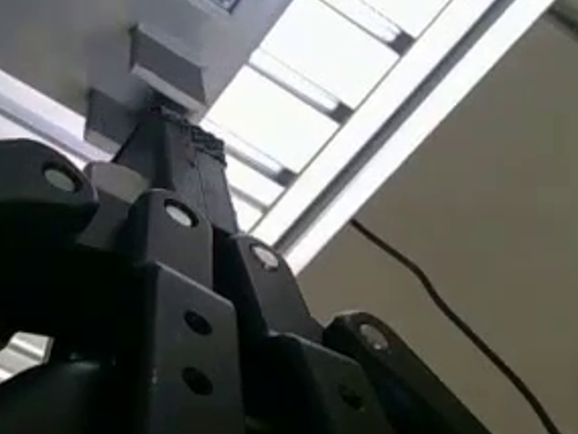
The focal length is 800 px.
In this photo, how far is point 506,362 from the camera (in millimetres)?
1637

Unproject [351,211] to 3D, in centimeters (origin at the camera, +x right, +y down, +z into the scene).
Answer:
(2.8, -0.3, 39.1)

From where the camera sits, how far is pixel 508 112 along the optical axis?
132.3cm

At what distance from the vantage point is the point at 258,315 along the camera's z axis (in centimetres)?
11.1

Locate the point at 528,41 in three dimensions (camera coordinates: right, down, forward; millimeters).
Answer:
(350, -262, 1260)

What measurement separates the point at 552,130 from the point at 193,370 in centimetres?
134.6

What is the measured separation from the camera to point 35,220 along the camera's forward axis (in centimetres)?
9.8

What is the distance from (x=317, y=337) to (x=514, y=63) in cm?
123.1

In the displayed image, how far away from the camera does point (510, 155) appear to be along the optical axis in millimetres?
1370

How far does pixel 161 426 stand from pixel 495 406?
1719 millimetres

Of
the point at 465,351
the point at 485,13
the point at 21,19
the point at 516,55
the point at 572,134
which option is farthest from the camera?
the point at 465,351

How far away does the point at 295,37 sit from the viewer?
339mm

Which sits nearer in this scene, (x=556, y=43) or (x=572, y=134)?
(x=556, y=43)

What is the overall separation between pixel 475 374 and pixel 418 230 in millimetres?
378

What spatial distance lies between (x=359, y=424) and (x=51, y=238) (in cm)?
4.5

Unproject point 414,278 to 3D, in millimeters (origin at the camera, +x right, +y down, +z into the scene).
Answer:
(216, 108, 1484)

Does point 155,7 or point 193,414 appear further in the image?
point 155,7

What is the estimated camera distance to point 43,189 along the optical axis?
10.0 centimetres

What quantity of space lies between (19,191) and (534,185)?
138.5 cm

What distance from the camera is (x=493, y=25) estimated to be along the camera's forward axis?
0.350m

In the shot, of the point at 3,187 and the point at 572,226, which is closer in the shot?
the point at 3,187

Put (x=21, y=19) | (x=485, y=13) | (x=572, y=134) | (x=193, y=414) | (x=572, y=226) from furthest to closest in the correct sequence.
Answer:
(x=572, y=226) → (x=572, y=134) → (x=485, y=13) → (x=21, y=19) → (x=193, y=414)

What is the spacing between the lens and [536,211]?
1443 millimetres
